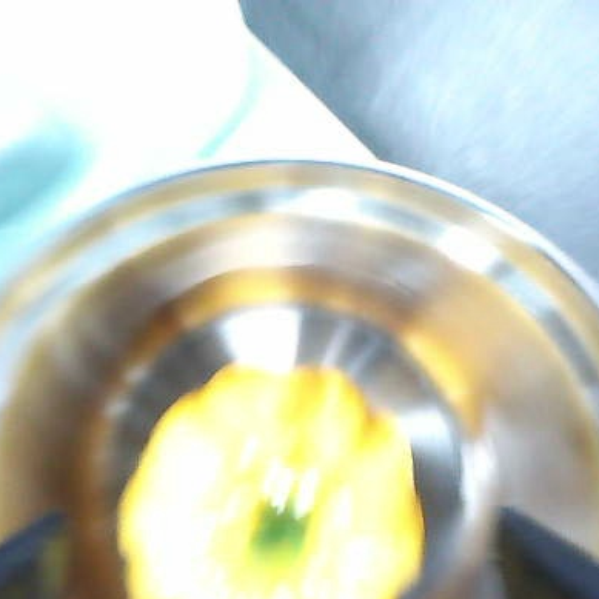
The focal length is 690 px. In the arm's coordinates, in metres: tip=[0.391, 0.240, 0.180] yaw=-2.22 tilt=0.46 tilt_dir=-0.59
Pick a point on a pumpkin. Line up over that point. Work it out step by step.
Pumpkin: pixel (267, 525)
Going straight down, the gripper lands at: (284, 506)
Error right in the image ~ -0.004 m
Error up in the image ~ -0.004 m
Image right, in the arm's axes = (cos(yaw), sin(yaw)) = (cos(-2.22), sin(-2.22)) = (-0.605, -0.797)
Image up, in the arm's axes = (-sin(yaw), cos(yaw)) = (0.797, -0.605)
Move = error right * image right + error up * image up = -0.004 * (-0.605, -0.797) + (-0.004) * (0.797, -0.605) = (-0.001, 0.006) m
Goal = tip + move = (0.391, 0.240) + (-0.001, 0.006) = (0.390, 0.246) m
Distance to move = sqrt((-0.001)**2 + 0.006**2) = 0.006 m
Lined up to begin with (within 0.02 m)? 0.006 < 0.02, so yes
